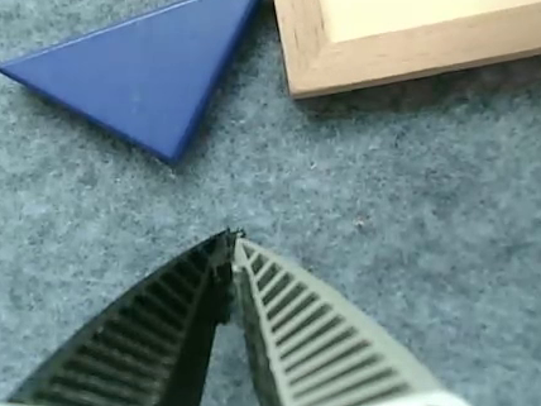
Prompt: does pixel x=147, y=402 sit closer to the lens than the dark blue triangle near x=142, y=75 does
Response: Yes

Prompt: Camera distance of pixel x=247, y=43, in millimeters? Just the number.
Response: 134

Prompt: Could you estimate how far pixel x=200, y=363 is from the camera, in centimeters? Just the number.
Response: 10.8

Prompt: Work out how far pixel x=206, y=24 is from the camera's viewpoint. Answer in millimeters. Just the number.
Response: 125

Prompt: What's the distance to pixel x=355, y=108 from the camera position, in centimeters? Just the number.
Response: 13.3

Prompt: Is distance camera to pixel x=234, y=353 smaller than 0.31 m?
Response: Yes

